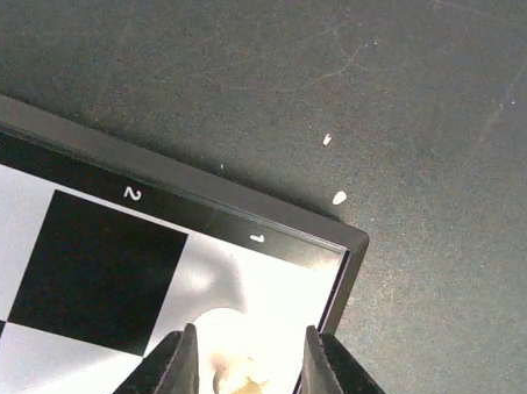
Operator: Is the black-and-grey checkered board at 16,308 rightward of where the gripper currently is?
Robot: No
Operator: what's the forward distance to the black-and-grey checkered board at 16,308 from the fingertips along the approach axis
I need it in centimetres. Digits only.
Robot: 0.7
